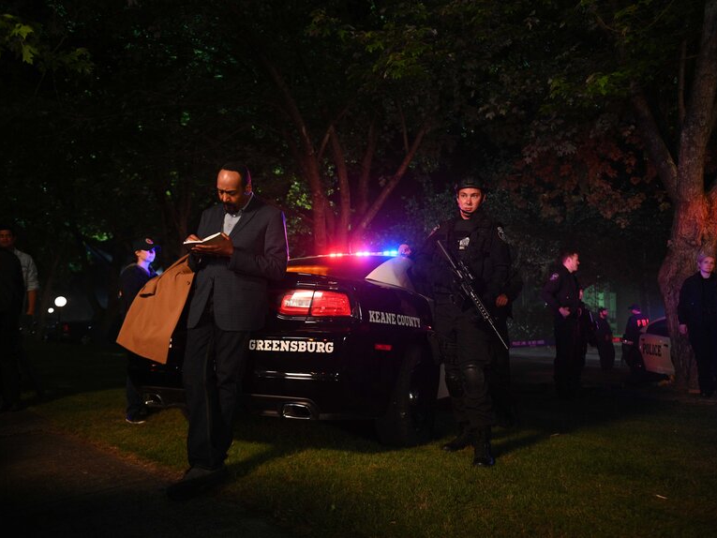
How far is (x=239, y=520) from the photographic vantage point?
12.5 feet

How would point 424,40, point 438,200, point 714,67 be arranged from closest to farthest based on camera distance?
point 714,67
point 424,40
point 438,200

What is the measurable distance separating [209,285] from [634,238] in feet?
95.1

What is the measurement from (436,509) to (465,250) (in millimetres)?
2088

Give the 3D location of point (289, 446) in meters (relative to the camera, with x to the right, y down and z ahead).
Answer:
(-0.52, 1.33, 5.70)

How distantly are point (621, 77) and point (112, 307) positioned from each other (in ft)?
89.1

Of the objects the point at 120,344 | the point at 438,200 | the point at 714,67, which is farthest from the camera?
the point at 438,200

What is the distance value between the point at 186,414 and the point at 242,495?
249 centimetres

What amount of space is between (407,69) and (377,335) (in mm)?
7750

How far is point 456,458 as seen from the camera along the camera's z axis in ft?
17.6

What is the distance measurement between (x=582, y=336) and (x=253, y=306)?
256 inches

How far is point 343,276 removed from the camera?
5823 millimetres

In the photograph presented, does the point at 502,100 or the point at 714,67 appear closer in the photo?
the point at 714,67

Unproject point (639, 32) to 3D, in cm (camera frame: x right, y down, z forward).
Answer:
(384, -323, 1032)

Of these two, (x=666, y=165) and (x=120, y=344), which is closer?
(x=120, y=344)

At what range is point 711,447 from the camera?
241 inches

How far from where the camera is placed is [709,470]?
519 cm

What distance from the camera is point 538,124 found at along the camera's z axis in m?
13.3

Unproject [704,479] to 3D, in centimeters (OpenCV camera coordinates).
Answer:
(224, 136, 489)

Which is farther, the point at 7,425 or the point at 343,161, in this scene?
the point at 343,161

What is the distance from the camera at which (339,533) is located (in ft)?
11.8

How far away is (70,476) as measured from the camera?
4.83 m

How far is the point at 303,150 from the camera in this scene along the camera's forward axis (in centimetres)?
1740
